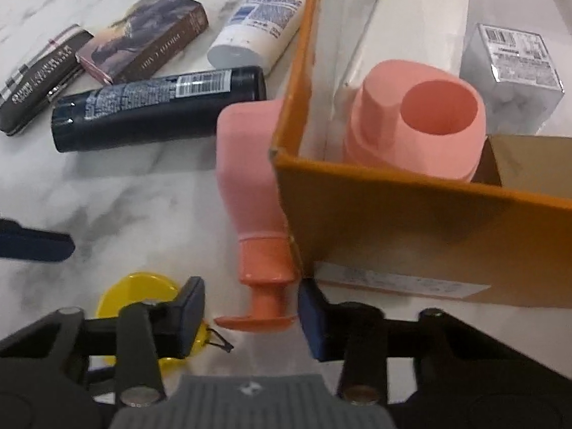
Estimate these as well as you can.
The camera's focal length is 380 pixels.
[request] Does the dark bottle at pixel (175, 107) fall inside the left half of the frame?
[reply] yes
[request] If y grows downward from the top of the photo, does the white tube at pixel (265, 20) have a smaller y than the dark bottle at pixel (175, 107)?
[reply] yes
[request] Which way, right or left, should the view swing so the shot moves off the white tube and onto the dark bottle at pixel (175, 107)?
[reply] left
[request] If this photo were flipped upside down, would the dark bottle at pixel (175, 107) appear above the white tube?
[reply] yes
